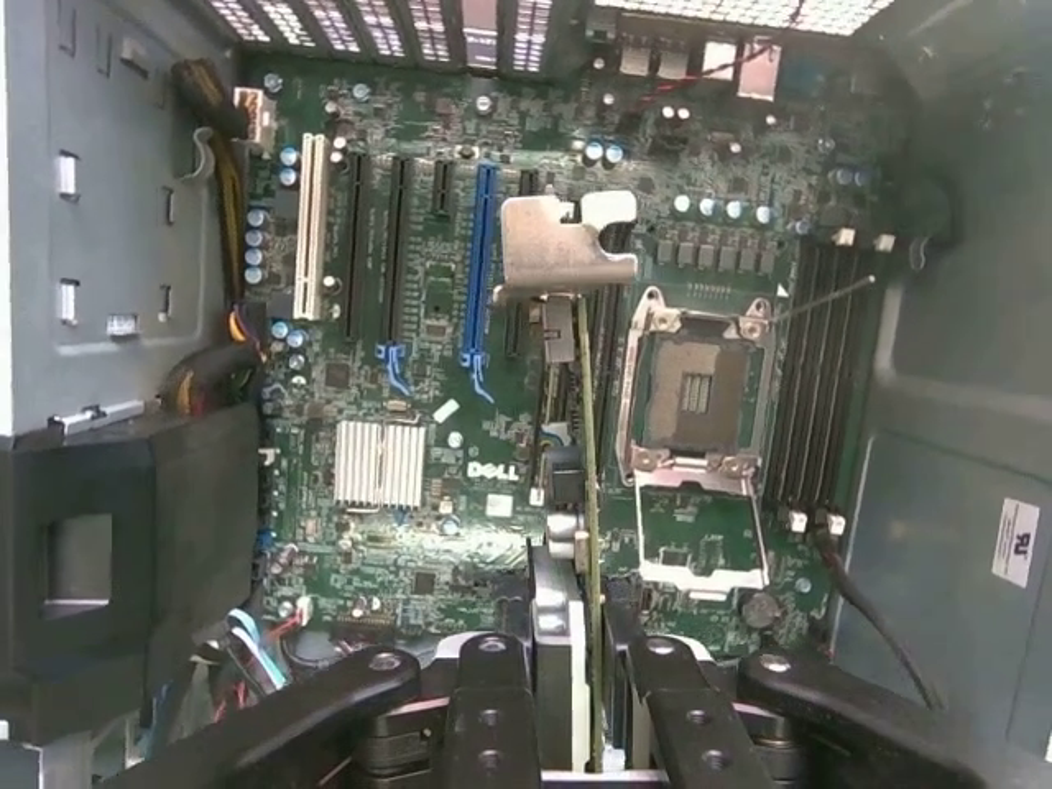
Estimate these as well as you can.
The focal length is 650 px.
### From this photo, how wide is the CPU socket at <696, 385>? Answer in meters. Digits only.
0.076

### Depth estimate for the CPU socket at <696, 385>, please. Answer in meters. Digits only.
0.331

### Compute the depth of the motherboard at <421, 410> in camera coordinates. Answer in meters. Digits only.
0.329

